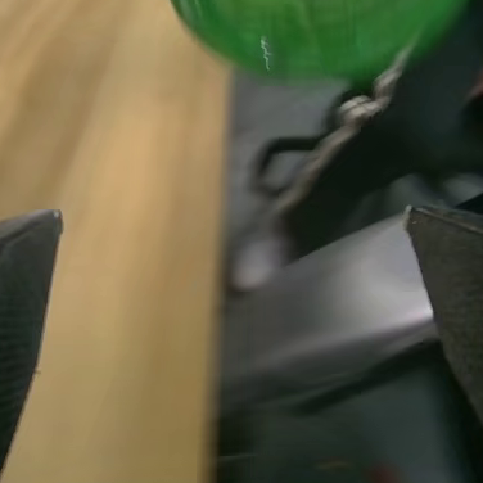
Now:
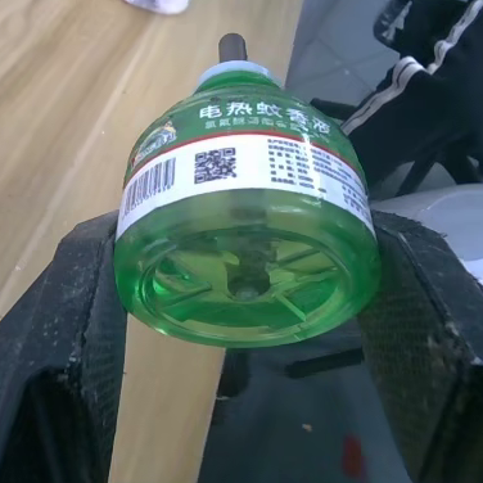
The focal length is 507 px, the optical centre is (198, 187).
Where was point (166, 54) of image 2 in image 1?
[107, 152]
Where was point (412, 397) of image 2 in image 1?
on the gripper
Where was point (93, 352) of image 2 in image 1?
on the gripper
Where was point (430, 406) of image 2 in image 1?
on the gripper
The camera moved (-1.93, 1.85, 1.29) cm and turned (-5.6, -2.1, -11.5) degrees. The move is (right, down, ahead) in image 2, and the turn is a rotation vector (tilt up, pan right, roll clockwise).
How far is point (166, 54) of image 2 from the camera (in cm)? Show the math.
Same point in image 1: (107, 152)
Lens distortion: small
Without the rotation = (107, 152) rotated by (5.6, 2.1, 11.5) degrees = (139, 87)
Parallax in y = 87 − 54 = 33 px
Pixels from centre = 87 − 187 = -100 px
Depth = (focal length × move down − pixels from centre × move ahead) ÷ parallax = (507 × 1.85 − (-100) × 1.29) ÷ 33 = (937.95 − (-129)) ÷ 33 = 1066.95 ÷ 33 = 32.3 cm
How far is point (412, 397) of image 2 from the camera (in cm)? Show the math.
Same point in image 1: it moves with the camera, so can't triangulate
Depth ≈ 6.9 cm
